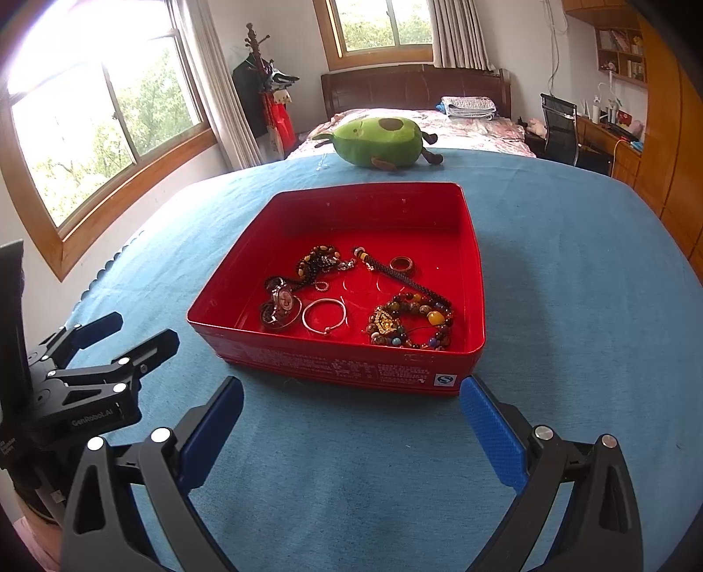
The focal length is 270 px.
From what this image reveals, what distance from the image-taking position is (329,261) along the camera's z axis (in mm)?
316

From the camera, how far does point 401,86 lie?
1.869 metres

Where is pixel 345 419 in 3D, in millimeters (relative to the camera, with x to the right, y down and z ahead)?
(-5, 95, 200)

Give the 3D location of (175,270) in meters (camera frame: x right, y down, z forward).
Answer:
(-0.308, -0.053, 0.401)

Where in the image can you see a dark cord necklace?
(395, 274)

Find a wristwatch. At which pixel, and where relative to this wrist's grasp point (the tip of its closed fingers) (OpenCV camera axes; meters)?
(280,301), offset (-0.072, -0.035, 0.141)

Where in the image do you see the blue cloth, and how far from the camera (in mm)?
(571, 263), 255 mm

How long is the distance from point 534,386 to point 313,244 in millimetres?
309

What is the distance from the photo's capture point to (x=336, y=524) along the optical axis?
0.145 meters

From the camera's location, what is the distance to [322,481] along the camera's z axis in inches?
6.67

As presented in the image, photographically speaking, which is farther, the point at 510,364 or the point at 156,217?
the point at 156,217

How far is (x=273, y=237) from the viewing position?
1.150 ft

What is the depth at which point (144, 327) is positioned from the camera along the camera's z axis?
0.320 metres

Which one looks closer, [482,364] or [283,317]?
[482,364]

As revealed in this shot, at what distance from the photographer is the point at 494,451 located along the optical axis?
7.3 centimetres

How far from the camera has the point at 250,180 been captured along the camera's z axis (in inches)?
24.24

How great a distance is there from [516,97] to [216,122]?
2.593 meters

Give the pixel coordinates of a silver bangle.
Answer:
[324, 315]

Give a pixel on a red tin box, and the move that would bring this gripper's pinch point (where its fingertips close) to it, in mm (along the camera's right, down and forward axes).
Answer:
(334,364), offset (-13, 10, 63)

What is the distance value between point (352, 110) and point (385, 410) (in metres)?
2.612

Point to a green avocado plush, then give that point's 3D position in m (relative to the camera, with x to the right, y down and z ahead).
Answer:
(375, 140), at (0.046, -0.300, 0.443)

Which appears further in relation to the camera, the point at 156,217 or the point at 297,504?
the point at 156,217

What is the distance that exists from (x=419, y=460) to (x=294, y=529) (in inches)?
4.30
